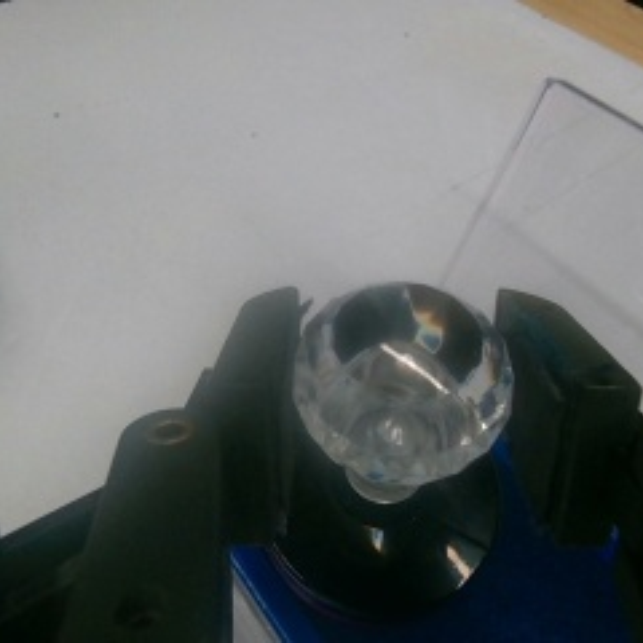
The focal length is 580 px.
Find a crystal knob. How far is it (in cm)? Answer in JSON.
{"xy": [403, 371], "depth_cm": 8.5}
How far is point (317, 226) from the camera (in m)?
0.234
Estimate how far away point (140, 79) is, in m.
0.293
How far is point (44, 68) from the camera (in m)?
0.295
